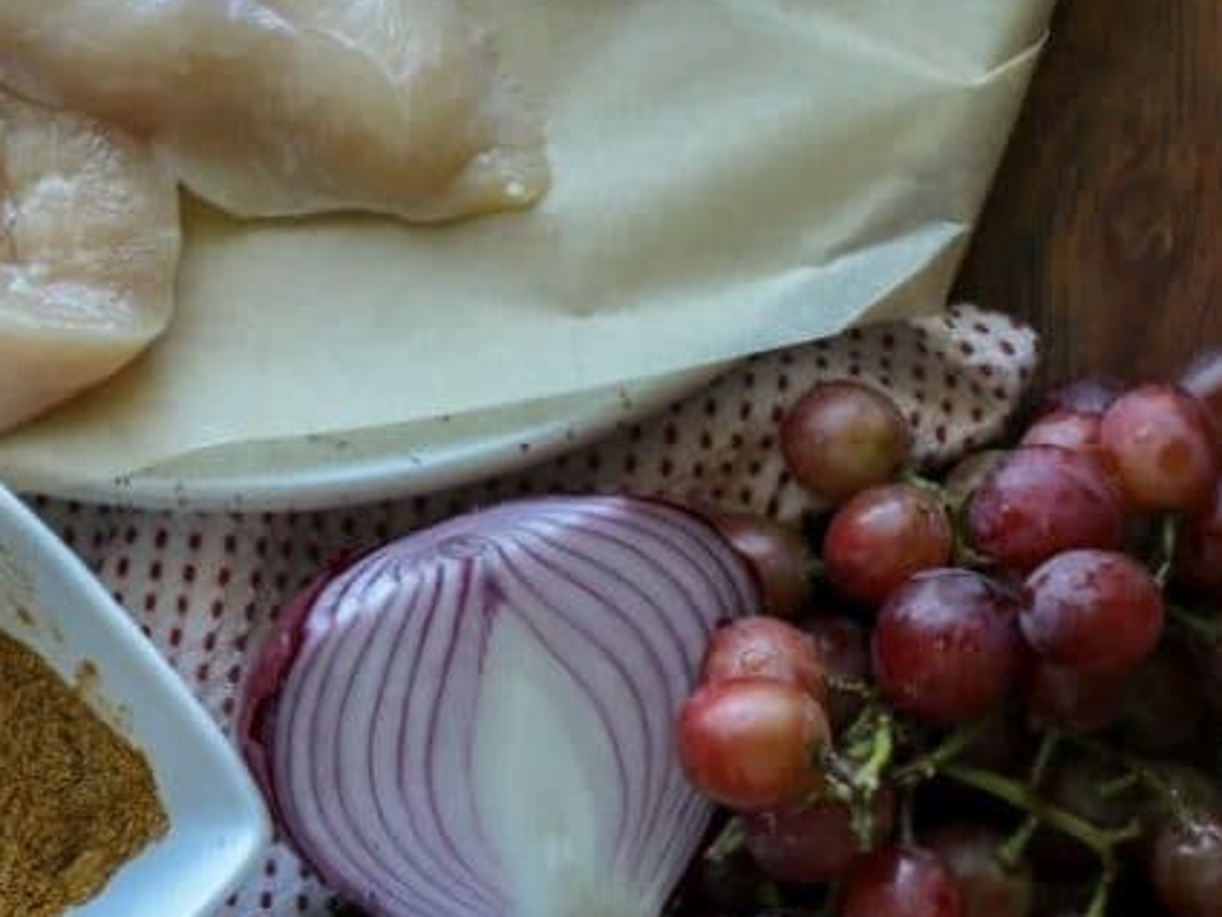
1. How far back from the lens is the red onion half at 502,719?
Depth: 63.4 cm.
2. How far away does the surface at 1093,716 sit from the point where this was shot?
62.7 cm from the camera.
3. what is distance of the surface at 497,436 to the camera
Somewhere near 64.7 cm.
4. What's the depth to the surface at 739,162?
65.5 cm.
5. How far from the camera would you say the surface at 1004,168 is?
That's 67.3 cm.
